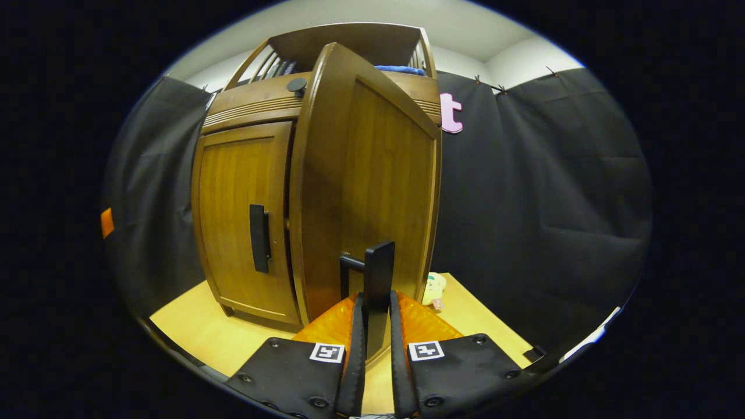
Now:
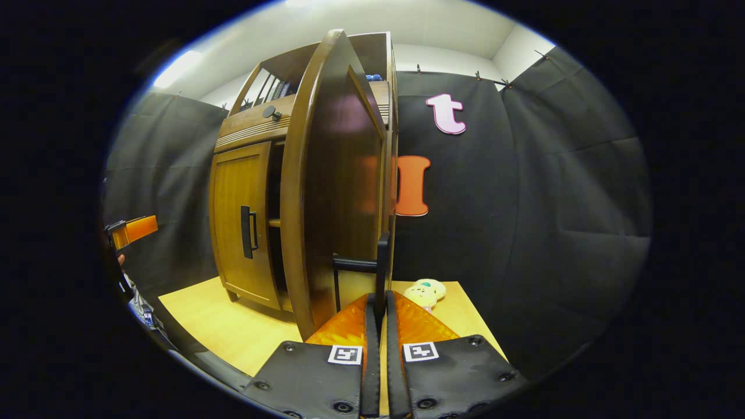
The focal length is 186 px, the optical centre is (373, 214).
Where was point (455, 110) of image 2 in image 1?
[454, 110]
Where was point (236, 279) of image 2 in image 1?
[236, 293]
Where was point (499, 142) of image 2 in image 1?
[491, 144]
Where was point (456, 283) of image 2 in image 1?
[448, 274]
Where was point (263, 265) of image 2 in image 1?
[280, 277]
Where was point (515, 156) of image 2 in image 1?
[504, 158]
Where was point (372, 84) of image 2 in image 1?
[420, 77]
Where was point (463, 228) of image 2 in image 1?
[455, 223]
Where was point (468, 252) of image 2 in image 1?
[459, 246]
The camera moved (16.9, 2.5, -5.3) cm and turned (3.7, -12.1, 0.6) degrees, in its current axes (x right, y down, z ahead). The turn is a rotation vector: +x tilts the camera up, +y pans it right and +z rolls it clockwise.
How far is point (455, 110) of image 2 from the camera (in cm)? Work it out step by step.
In image 1: (454, 110)
Lens distortion: too large to triangulate
Depth by eye ≈ 82.8 cm
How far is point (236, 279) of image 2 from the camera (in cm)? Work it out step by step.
In image 1: (236, 293)
Lens distortion: too large to triangulate
Depth by eye ≈ 45.7 cm
